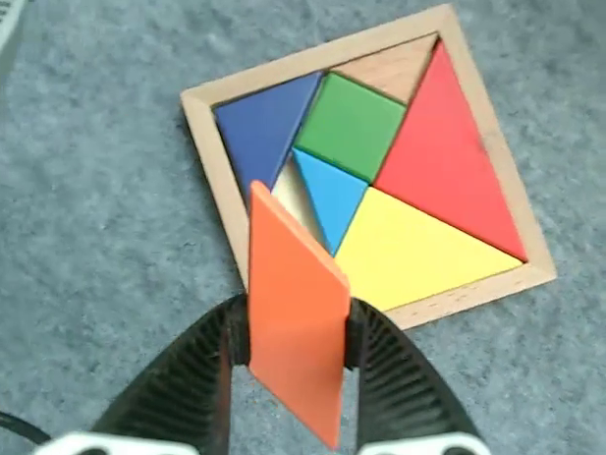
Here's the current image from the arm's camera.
Which is closest to the camera between the point at x=415, y=385 and the point at x=343, y=403?
A: the point at x=343, y=403
B: the point at x=415, y=385
B
Tell me the distance from the viewpoint to the point at x=493, y=258.
A: 105 mm
B: 175 mm
B
Give the depth of the point at x=422, y=312 relative to the camera.
A: 661 mm
B: 340 mm
C: 175 mm
C
Depth estimate for the point at x=112, y=48, please.
A: 346 mm
B: 195 mm
B
